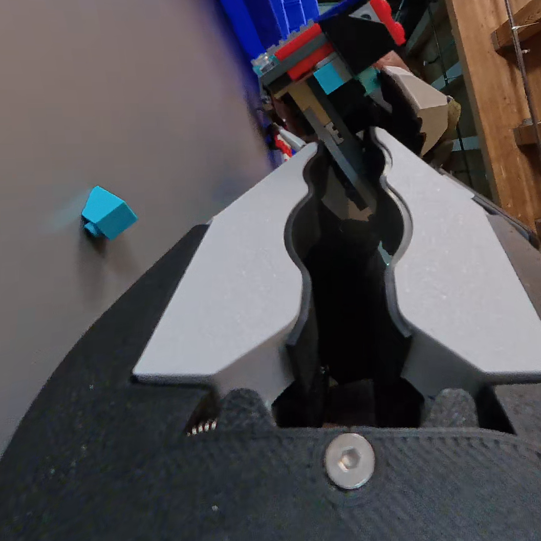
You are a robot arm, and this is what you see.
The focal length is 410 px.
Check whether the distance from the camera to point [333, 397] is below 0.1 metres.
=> No
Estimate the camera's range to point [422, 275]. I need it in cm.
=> About 7.9 centimetres.
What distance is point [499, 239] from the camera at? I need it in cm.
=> 8.1 centimetres.
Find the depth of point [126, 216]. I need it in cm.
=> That's 13.1 centimetres.
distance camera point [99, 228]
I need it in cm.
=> 12.8 centimetres from the camera.
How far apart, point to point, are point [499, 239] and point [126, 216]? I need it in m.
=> Straight line: 0.104 metres.
